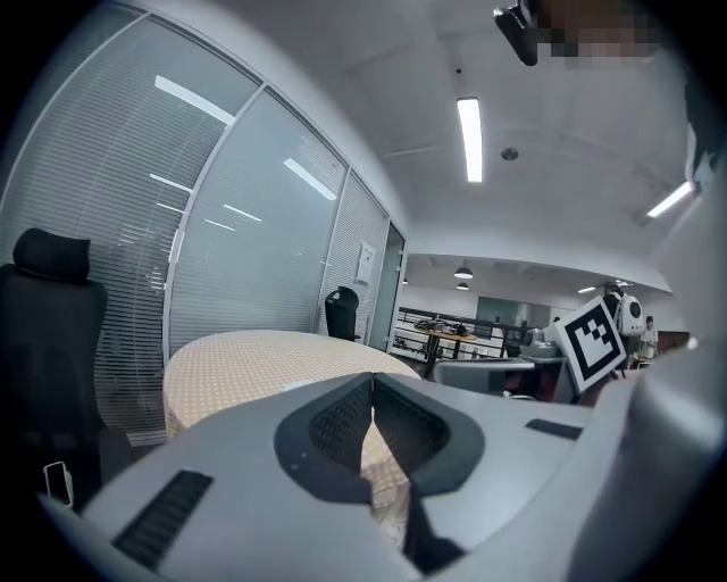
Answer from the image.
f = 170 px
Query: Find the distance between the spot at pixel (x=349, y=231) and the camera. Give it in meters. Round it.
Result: around 1.74 meters
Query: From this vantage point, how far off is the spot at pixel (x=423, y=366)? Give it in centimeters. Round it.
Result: around 289 centimeters
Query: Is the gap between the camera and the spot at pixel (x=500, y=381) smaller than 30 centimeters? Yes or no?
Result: yes
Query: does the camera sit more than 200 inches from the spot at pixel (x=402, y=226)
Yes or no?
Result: no
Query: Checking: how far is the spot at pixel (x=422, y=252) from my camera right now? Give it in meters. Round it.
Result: around 3.21 meters
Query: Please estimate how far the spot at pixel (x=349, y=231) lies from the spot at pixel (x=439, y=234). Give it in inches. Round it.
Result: around 84 inches
